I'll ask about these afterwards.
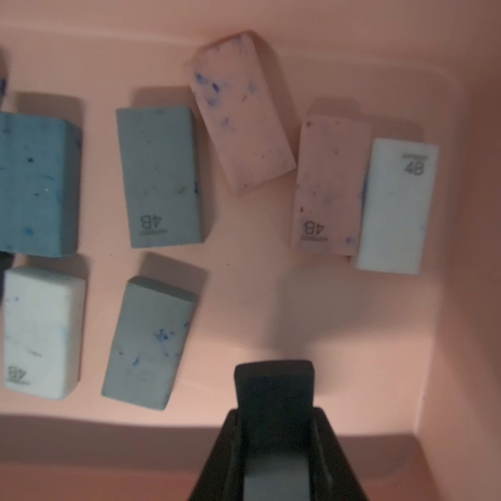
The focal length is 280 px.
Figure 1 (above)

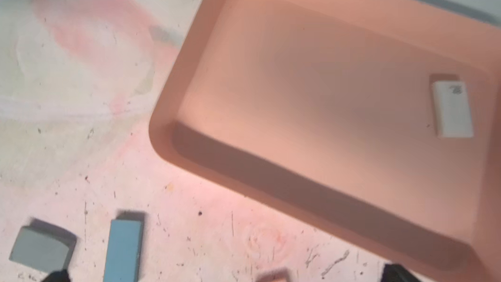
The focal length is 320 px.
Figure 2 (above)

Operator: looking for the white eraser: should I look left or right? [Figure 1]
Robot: left
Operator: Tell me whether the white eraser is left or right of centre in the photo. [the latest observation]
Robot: right
